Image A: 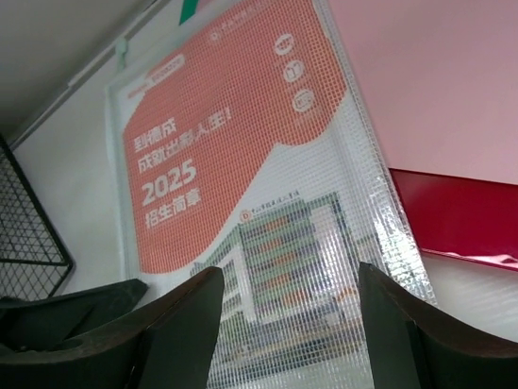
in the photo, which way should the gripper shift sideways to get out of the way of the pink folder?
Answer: left
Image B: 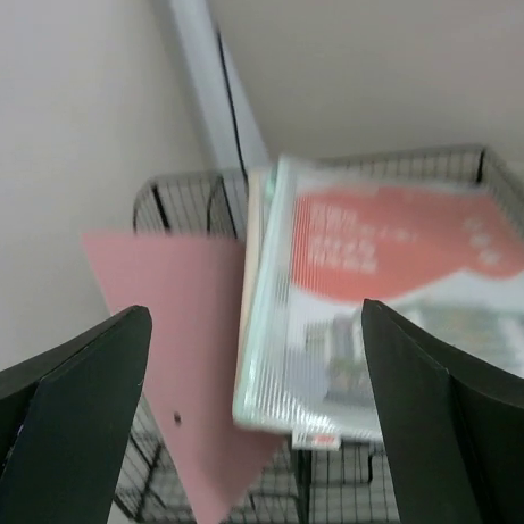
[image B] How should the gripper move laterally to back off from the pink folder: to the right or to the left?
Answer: right
